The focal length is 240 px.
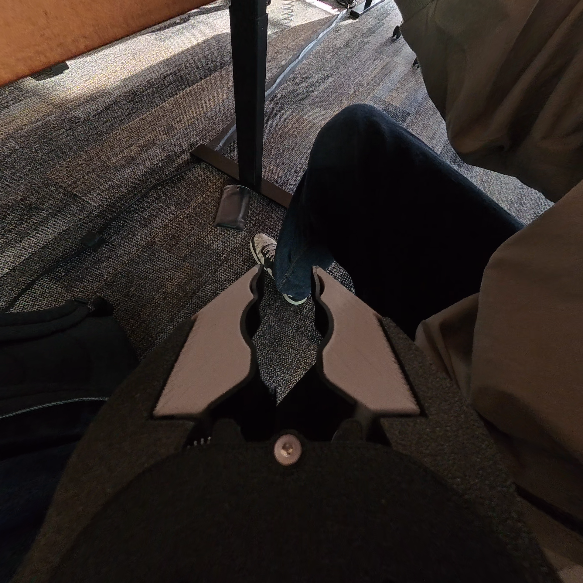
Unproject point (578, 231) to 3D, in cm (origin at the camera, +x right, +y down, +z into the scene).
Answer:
(16.1, -3.4, 13.7)

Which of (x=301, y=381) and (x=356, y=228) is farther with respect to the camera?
(x=356, y=228)

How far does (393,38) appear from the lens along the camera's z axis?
72.71 inches

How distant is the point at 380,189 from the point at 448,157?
1.393m

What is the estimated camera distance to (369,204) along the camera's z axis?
0.313 m

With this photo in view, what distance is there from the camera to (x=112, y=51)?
1.302 m

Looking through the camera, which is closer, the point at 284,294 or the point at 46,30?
the point at 46,30

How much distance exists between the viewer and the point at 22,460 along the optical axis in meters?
0.205

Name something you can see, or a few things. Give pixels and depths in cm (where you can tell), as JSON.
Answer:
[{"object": "carpeted floor", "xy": [132, 176], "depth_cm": 97.8}, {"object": "small dark pouch", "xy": [232, 206], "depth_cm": 96.2}, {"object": "black upright table leg", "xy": [249, 94], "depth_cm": 71.6}, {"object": "black bag", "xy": [53, 353], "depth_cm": 44.8}, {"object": "black cable", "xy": [93, 240]}, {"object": "black-and-white shoe", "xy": [264, 247], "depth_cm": 84.4}]

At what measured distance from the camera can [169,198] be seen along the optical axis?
95.9cm

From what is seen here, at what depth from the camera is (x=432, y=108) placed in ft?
4.937

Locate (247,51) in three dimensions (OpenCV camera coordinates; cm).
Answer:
(-11.1, -61.4, 62.5)

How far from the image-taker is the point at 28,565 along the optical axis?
41 mm

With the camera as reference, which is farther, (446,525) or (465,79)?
(465,79)

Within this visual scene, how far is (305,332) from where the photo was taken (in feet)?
2.670

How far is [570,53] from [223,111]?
1403mm

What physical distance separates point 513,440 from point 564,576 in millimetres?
65

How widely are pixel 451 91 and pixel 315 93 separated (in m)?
1.544
